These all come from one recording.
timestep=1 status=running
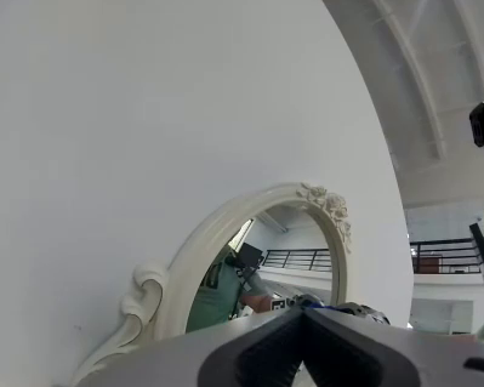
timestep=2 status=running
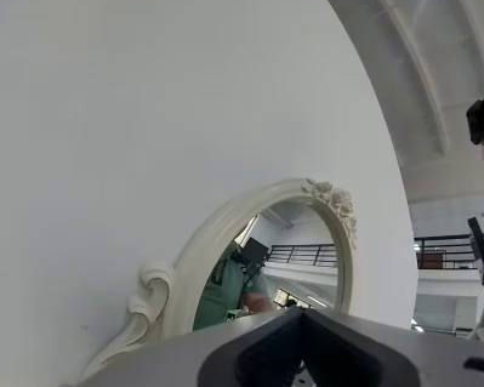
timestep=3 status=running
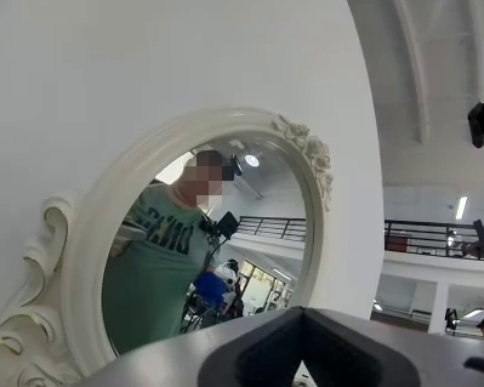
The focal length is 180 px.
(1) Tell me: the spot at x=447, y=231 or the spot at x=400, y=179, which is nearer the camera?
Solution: The spot at x=447, y=231.
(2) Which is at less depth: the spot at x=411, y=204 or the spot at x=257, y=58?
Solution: The spot at x=257, y=58.
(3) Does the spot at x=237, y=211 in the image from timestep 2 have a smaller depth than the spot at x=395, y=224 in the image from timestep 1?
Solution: Yes.
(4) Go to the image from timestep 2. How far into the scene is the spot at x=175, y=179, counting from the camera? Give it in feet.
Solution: ~1.1 ft.
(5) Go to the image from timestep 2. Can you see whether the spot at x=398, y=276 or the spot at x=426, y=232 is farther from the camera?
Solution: The spot at x=426, y=232.
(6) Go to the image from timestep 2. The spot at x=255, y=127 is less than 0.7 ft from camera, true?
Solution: No.
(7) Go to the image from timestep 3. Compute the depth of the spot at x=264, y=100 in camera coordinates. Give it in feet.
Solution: ~1.3 ft.
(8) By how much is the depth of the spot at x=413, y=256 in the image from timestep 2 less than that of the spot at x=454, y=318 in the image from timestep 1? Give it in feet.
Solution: 1.7 ft.
